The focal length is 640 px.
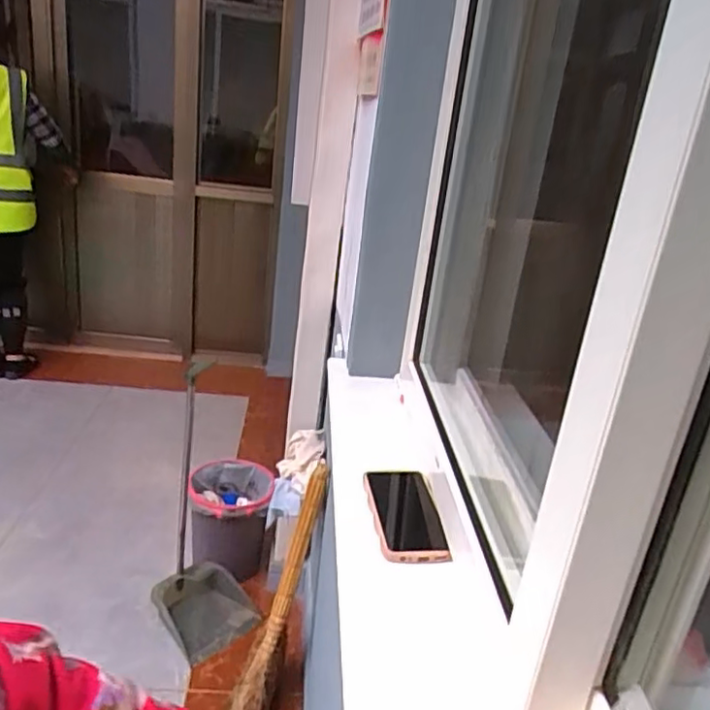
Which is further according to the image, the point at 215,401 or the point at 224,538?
the point at 215,401

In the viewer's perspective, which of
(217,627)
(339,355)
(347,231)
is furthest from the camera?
(347,231)

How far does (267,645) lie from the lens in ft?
4.52

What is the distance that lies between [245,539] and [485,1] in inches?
53.73

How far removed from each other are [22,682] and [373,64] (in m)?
1.10

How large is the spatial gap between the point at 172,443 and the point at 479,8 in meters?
1.85

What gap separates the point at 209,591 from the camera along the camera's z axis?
1722 mm

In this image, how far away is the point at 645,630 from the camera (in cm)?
43.9

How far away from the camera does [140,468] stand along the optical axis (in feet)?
7.69

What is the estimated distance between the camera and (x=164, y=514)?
2.22 metres

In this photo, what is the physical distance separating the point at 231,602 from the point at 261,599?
0.267 ft

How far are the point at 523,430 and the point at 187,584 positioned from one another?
3.714ft

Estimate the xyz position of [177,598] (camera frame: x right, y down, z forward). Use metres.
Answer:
(-0.462, 0.637, 1.663)

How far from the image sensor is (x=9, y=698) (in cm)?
25.7

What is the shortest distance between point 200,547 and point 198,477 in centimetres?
19.8

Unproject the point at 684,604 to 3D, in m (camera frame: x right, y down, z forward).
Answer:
(0.226, 0.171, 0.437)

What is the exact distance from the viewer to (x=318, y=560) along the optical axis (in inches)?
55.25

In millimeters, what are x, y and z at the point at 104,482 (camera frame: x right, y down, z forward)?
(-939, 478, 2387)

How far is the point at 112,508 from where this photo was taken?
232.7cm

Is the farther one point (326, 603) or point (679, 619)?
point (326, 603)

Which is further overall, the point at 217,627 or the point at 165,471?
the point at 165,471

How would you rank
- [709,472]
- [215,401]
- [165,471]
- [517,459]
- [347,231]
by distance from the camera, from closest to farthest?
[709,472]
[517,459]
[347,231]
[165,471]
[215,401]

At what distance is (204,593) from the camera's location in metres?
1.72
